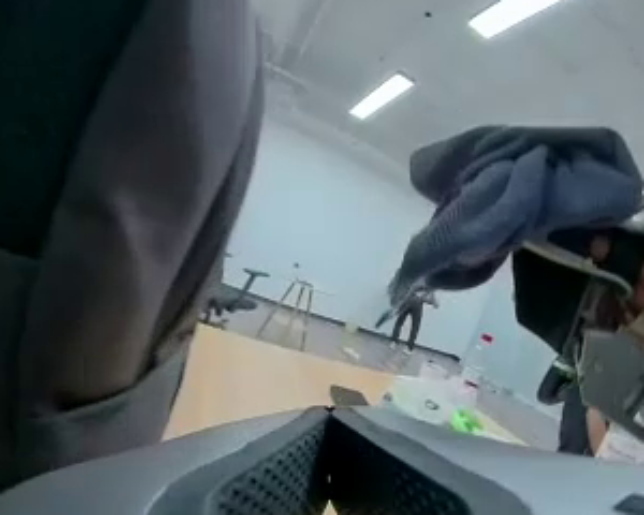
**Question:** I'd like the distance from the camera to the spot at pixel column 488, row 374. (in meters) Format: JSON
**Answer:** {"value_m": 5.29}

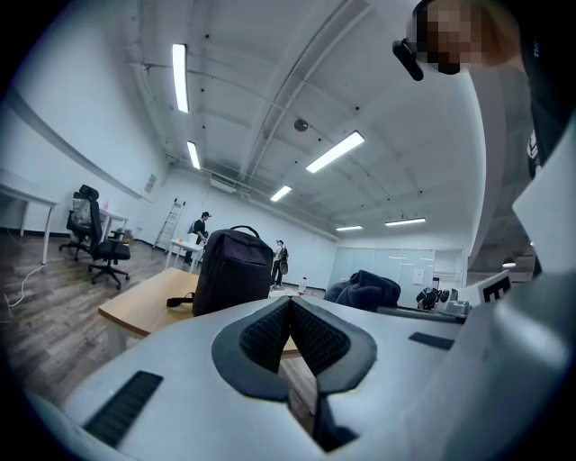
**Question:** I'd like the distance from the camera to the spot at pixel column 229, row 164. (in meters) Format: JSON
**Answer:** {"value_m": 4.11}

